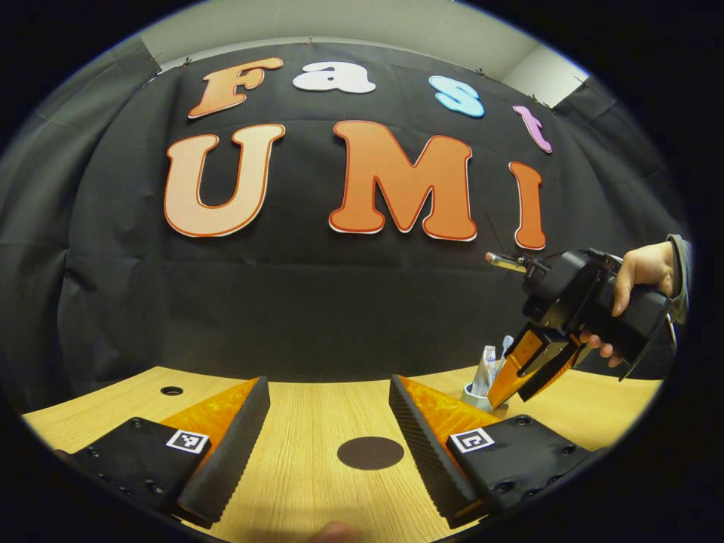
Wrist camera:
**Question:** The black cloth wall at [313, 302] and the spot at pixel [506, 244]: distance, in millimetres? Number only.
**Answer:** 546

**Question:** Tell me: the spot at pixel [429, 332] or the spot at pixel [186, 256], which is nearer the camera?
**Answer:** spot at pixel [186, 256]

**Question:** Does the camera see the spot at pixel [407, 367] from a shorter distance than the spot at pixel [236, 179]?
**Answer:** no

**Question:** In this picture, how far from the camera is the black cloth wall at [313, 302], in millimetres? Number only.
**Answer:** 499

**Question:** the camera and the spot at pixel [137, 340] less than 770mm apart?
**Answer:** yes

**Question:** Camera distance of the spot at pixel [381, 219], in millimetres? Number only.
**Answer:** 502

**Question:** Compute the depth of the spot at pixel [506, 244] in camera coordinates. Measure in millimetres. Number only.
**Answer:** 592

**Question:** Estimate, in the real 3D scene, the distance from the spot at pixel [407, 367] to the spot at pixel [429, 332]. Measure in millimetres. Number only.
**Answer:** 119

